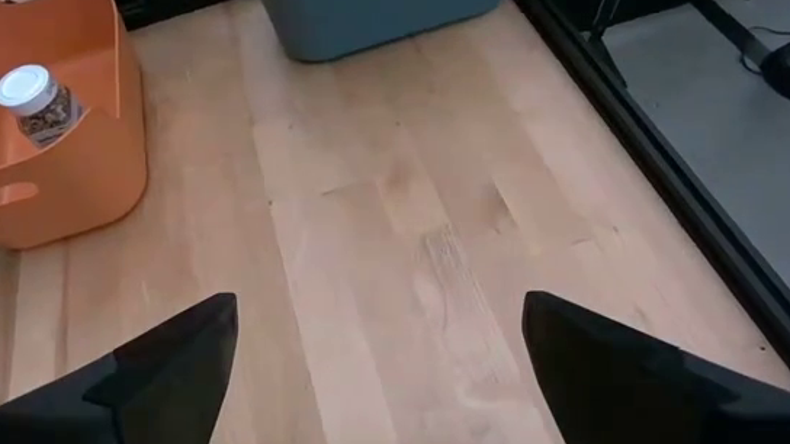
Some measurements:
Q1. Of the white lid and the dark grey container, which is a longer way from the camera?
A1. The dark grey container

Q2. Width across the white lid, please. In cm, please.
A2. 4.4 centimeters

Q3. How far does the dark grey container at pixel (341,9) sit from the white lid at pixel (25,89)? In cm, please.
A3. 27.2 centimeters

